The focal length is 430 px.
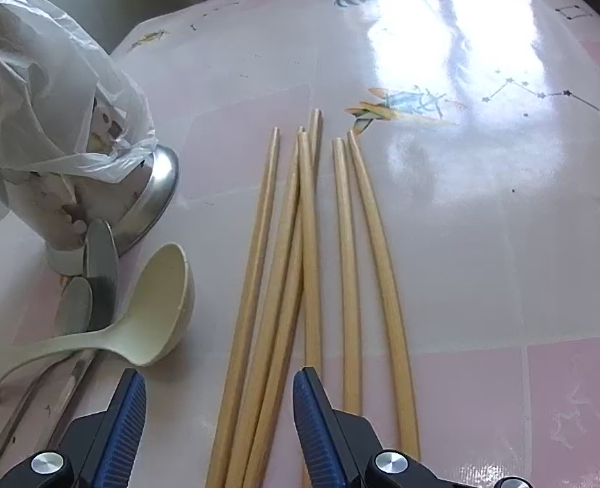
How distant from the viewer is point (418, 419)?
0.451 ft

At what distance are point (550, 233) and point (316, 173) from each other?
0.408 ft

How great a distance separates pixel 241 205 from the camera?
0.235 m

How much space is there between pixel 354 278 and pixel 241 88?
209mm

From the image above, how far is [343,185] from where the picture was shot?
213 mm

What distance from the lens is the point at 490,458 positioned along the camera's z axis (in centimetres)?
12.0

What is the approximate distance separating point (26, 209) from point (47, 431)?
130mm

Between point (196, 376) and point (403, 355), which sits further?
point (196, 376)

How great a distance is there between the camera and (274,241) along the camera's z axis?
0.212 metres

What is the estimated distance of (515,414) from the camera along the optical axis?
0.413 ft

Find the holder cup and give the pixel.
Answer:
(63, 182)

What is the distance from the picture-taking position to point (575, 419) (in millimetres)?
116

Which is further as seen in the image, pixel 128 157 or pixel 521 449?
pixel 128 157

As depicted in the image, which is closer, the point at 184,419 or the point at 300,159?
the point at 184,419

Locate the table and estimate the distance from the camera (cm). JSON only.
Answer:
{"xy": [557, 252], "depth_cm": 15.5}

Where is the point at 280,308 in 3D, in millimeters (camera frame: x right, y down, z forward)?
(-8, 28, 184)

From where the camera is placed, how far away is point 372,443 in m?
0.087

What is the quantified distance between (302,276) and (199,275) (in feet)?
0.187

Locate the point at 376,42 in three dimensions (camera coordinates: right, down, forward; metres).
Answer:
(0.063, -0.152, 0.299)
